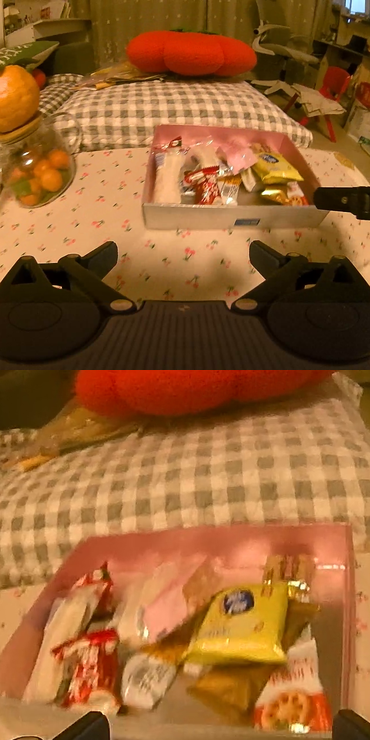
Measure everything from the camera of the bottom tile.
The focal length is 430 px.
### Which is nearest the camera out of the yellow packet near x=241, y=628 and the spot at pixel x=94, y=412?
the yellow packet near x=241, y=628

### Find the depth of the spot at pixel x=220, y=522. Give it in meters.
about 0.410 meters

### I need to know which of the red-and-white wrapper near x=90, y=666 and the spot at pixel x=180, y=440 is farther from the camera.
the spot at pixel x=180, y=440

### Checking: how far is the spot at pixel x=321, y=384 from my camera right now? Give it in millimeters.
about 617 millimeters

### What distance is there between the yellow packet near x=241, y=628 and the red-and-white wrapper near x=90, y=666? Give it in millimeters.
about 108 millimeters

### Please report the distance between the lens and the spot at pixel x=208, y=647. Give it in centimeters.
about 25.3 centimeters

